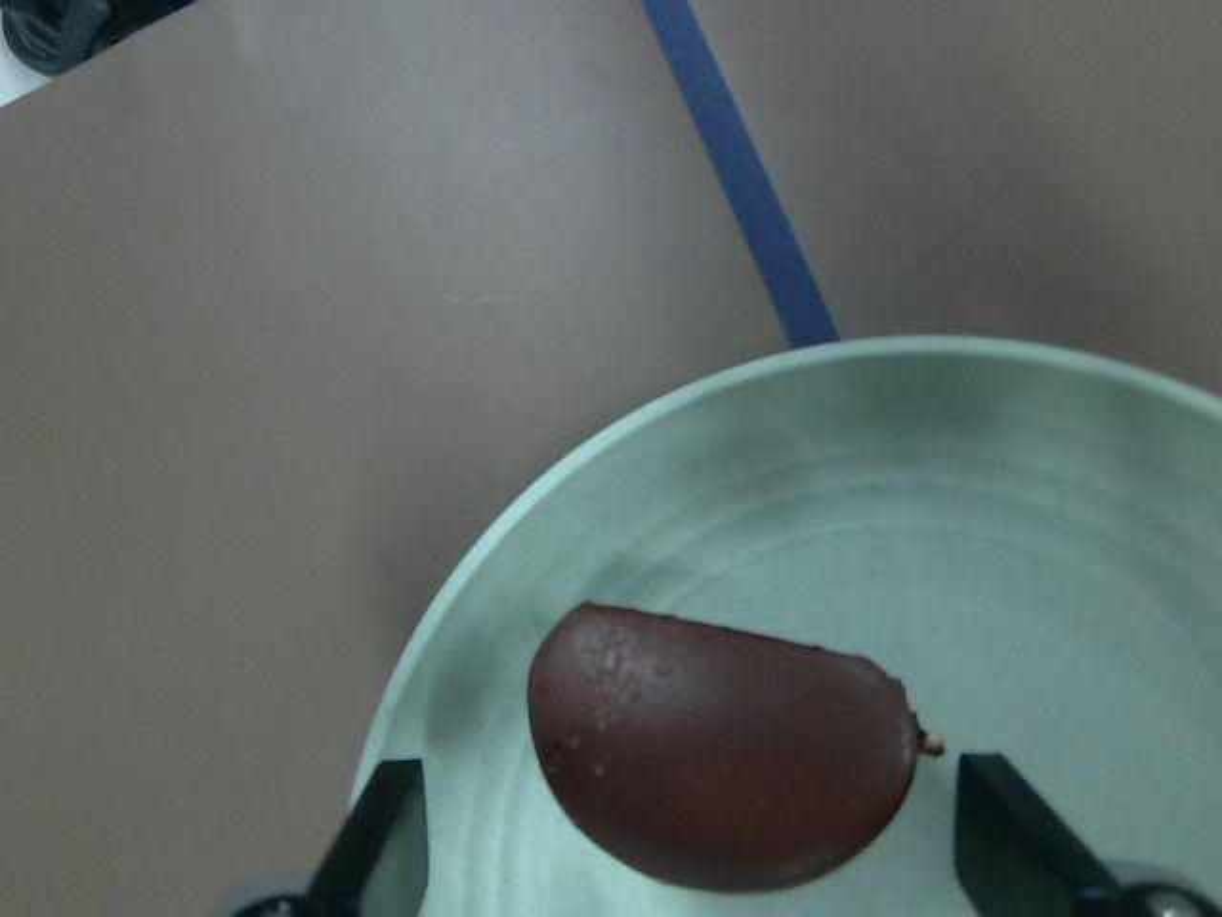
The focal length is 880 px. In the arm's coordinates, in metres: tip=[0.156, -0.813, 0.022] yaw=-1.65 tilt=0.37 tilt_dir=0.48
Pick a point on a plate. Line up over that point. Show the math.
Plate: pixel (986, 516)
Spot straight below the gripper: (684, 778)
Error right in the picture ≈ 0.057 m
Error up in the picture ≈ 0.047 m
Picture right, in the arm's axes = (cos(yaw), sin(yaw)) = (cos(-1.65), sin(-1.65)) = (-0.079, -0.997)
Picture up, in the arm's axes = (-sin(yaw), cos(yaw)) = (0.997, -0.079)
Move = error right * picture right + error up * picture up = 0.057 * (-0.079, -0.997) + 0.047 * (0.997, -0.079) = (0.042, -0.061) m
Goal = tip + move = (0.156, -0.813) + (0.042, -0.061) = (0.198, -0.874) m
Length of the move = sqrt(0.042^2 + (-0.061)^2) = 0.074 m
Lined up before moving (within 0.02 m)? 0.074 >= 0.02, so no
